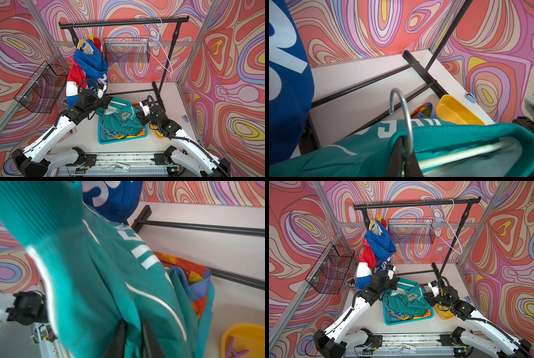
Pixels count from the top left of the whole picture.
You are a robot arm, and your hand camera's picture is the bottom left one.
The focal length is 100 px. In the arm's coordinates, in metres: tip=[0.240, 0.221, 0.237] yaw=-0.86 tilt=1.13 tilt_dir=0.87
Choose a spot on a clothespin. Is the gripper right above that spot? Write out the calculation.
Clothespin: pixel (230, 346)
Going straight down, the gripper lands at: (133, 325)
Error right in the picture ~ 0.145 m
Error up in the picture ~ -0.011 m
Picture right, in the arm's axes = (cos(yaw), sin(yaw)) = (cos(-0.86), sin(-0.86)) = (0.652, -0.758)
Picture up, in the arm's axes = (-sin(yaw), cos(yaw)) = (0.758, 0.652)
Move = error right * picture right + error up * picture up = 0.145 * (0.652, -0.758) + (-0.011) * (0.758, 0.652) = (0.086, -0.117) m
New position = tip + move = (0.240, 0.221) + (0.086, -0.117) = (0.326, 0.104) m
Length of the move = sqrt(0.086**2 + (-0.117)**2) = 0.145 m
Lined up (within 0.02 m)? 0.145 >= 0.02, so no
